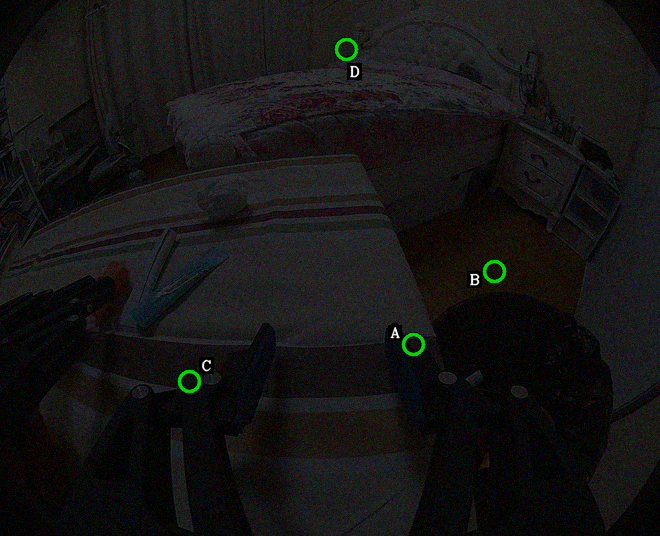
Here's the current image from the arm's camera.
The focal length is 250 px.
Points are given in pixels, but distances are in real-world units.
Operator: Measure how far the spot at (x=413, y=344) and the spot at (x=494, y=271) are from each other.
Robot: 110.2 cm.
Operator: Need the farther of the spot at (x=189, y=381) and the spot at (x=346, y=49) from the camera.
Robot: The spot at (x=346, y=49).
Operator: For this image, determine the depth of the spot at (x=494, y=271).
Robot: 98.4 cm.
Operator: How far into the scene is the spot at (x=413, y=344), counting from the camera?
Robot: 13.1 cm.
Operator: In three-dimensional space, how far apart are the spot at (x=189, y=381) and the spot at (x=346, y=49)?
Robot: 322.5 cm.
